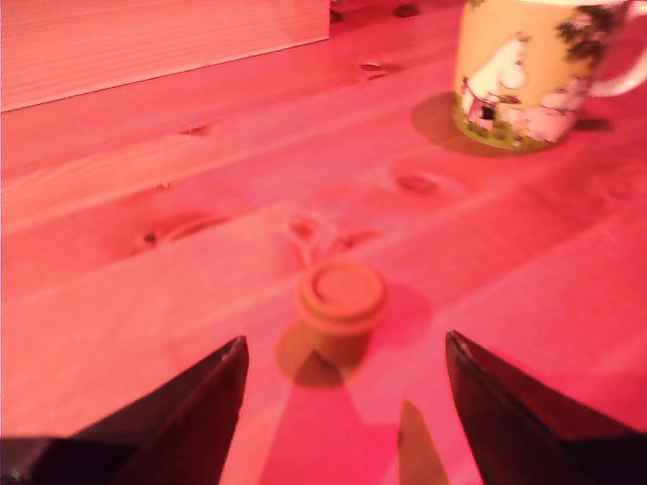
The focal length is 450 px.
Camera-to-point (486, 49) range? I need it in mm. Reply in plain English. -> It's roughly 235 mm from the lens.
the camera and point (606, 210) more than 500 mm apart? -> No.
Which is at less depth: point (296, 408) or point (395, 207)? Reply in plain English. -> Point (296, 408) is in front.
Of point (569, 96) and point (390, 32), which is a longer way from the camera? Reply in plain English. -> My answer is point (390, 32).
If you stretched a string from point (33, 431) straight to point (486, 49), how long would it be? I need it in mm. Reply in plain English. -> roughly 253 mm
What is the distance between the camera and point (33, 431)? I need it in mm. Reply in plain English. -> Estimated at 144 mm.
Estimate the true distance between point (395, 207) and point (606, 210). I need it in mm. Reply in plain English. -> Around 102 mm, point to point.
